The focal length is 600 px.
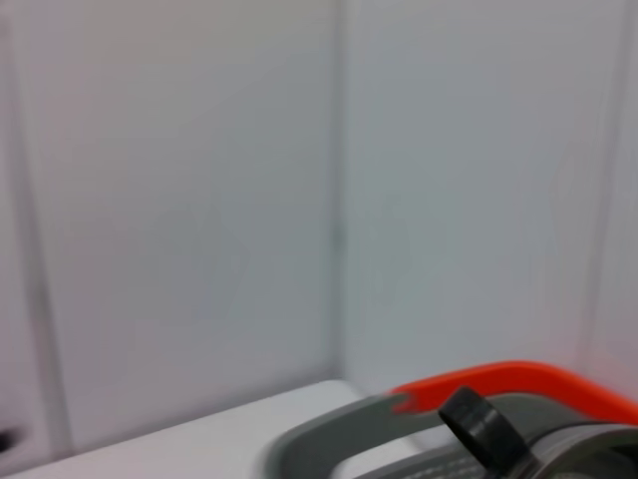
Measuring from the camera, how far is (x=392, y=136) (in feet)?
2.184

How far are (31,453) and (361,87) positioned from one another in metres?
0.582

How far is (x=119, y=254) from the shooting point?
70.7 cm

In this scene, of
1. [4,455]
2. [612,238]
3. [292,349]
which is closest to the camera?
[612,238]

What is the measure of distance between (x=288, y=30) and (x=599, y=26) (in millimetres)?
383

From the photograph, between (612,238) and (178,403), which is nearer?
(612,238)

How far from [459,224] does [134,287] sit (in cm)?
39.0

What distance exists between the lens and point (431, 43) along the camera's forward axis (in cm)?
59.5

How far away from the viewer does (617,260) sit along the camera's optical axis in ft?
1.457

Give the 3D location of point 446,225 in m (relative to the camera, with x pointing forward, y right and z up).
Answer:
(0.605, 0.121, 0.017)

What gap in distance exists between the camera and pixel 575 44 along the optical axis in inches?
17.85

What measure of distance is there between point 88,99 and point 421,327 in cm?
43.4

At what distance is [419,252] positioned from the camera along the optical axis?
64.9cm

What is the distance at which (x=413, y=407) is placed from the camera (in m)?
0.461

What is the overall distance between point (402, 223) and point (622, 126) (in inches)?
10.86

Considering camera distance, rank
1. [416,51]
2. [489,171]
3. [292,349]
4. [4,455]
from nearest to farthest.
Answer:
1. [489,171]
2. [416,51]
3. [4,455]
4. [292,349]

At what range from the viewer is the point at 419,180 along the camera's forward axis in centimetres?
63.5

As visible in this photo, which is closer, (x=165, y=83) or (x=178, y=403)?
(x=165, y=83)

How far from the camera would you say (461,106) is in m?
0.569

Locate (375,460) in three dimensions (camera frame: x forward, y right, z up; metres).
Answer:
(0.670, 0.055, -0.241)

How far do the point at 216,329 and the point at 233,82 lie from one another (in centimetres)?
31.2

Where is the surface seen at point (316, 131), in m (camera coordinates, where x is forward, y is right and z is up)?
(0.768, -0.011, 0.141)

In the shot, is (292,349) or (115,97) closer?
(115,97)
